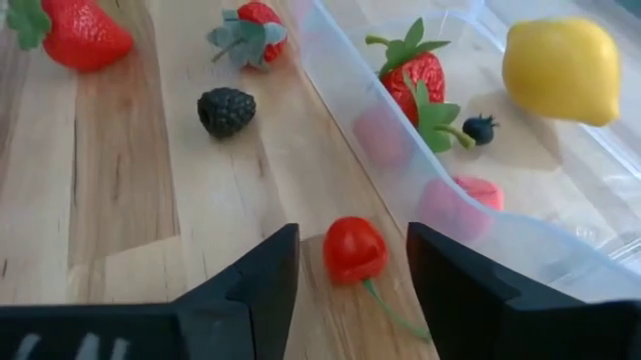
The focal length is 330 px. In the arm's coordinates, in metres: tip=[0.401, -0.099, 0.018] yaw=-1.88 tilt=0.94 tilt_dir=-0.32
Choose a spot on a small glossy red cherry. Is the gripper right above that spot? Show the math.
Small glossy red cherry: pixel (353, 248)
Spot straight below the gripper: (354, 247)
Gap right in the image ≈ 0.000 m
Gap up in the image ≈ 0.000 m
Image right, in the arm's axes = (cos(yaw), sin(yaw)) = (cos(-1.88), sin(-1.88)) = (-0.304, -0.953)
Image up, in the arm's axes = (-sin(yaw), cos(yaw)) = (0.953, -0.304)
Move = gap right × image right + gap up × image up = 0.000 × (-0.304, -0.953) + 0.000 × (0.953, -0.304) = (0.000, 0.000) m
Goal = tip + move = (0.401, -0.099) + (0.000, 0.000) = (0.401, -0.099) m
Length of the move = √(0.000² + 0.000²) = 0.000 m
Lined up (within 0.02 m)? 0.000 < 0.02, so yes
